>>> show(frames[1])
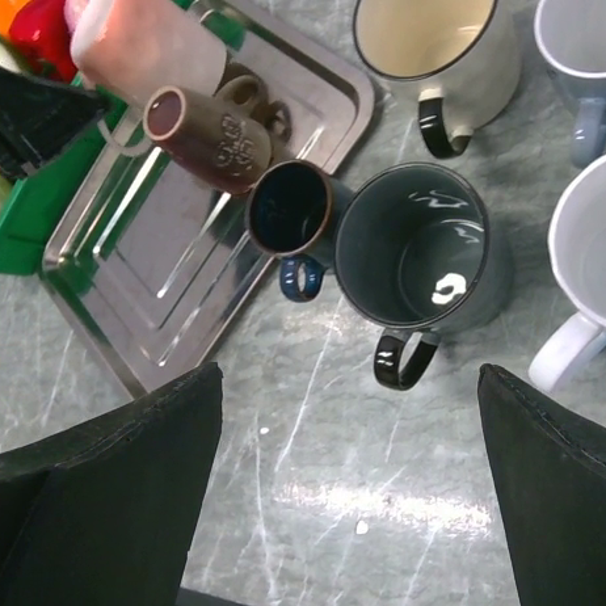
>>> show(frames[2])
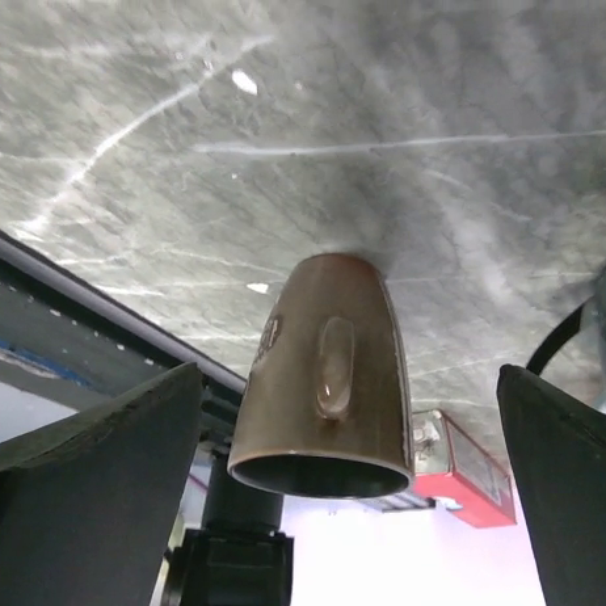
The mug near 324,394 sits 15mm from the gripper's fingertips.
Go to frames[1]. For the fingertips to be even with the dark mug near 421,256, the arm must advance 176mm.
